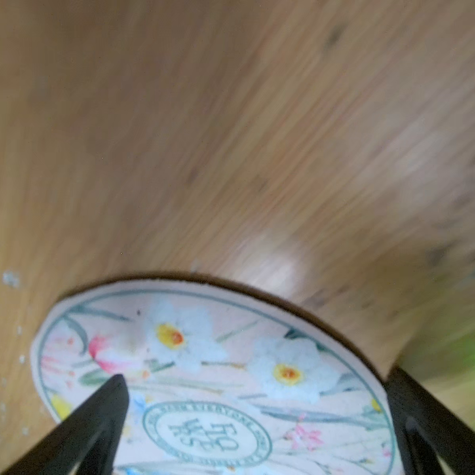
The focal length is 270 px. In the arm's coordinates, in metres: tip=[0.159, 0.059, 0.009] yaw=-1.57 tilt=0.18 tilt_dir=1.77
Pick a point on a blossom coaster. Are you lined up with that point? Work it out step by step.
Blossom coaster: pixel (253, 398)
Spot straight below the gripper: (252, 375)
Gap right in the image: about 0.000 m
Gap up in the image: about -0.014 m
Image right, in the arm's axes = (cos(yaw), sin(yaw)) = (cos(-1.57), sin(-1.57)) = (0.001, -1.000)
Image up, in the arm's axes = (-sin(yaw), cos(yaw)) = (1.000, 0.001)
Move = gap right * image right + gap up * image up = 0.000 * (0.001, -1.000) + (-0.014) * (1.000, 0.001) = (-0.014, 0.000) m
Target = tip + move = (0.159, 0.059) + (-0.014, 0.000) = (0.145, 0.059) m
Length of the move = sqrt((-0.014)^2 + 0.000^2) = 0.014 m
Lined up (within 0.02 m)? 0.014 < 0.02, so yes
